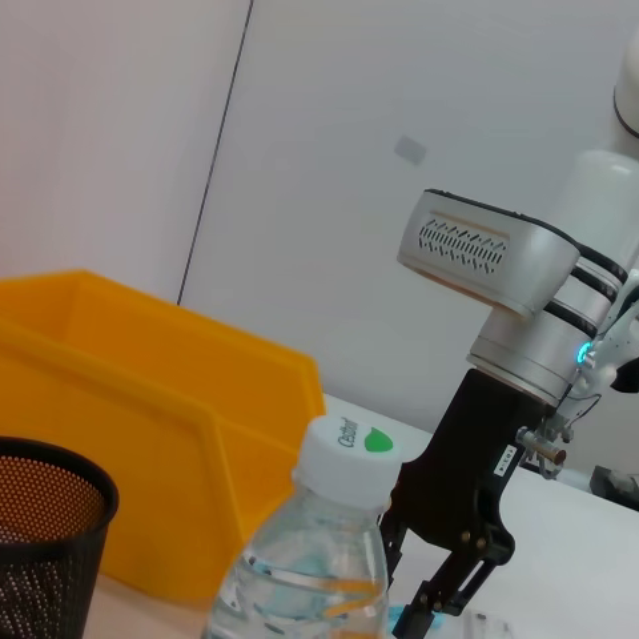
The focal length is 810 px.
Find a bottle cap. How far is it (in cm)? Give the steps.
Position in the image: (350, 459)
Edge pixels: (302, 447), (396, 478)
Size in the image = √((396 − 302)² + (478 − 447)²) = 99 px
True size ≈ 3.0 cm
Depth = focal length × true size / size in the image = 810 × 3.0 / 99 = 24.5 cm
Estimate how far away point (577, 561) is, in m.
0.64
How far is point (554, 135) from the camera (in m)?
0.78
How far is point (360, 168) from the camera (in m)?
0.83
